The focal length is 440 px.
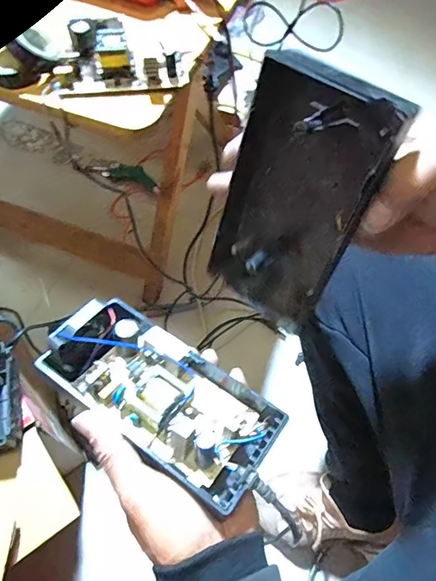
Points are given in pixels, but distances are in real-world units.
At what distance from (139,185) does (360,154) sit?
2.925ft

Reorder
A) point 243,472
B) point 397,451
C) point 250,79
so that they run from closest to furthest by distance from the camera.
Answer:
1. point 243,472
2. point 397,451
3. point 250,79

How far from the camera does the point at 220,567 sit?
271 millimetres

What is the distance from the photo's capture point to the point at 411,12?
4.577ft

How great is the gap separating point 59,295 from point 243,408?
68.0 centimetres

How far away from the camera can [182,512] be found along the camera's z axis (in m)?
0.277

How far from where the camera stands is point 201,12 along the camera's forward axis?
1.547 feet

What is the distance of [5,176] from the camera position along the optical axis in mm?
1061

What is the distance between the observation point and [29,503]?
506 millimetres

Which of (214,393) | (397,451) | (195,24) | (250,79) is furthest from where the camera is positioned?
(250,79)

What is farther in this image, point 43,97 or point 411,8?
point 411,8

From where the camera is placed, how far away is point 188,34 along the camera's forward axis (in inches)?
18.06

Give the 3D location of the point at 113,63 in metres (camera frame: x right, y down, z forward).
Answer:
(-0.097, -0.213, 0.413)

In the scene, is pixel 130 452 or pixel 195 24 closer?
pixel 130 452

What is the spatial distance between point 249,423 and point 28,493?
33.4 centimetres

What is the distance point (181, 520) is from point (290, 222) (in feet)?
0.677

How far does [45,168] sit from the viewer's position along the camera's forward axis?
3.586 ft

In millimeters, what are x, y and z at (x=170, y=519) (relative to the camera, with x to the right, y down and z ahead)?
(-29, 141, 273)

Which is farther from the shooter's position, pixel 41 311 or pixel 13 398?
pixel 41 311

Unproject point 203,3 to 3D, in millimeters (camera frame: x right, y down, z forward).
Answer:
(-16, -307, 473)

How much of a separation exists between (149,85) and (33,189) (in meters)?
0.786

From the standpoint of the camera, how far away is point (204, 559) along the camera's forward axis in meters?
0.271

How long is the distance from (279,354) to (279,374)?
3.8 centimetres
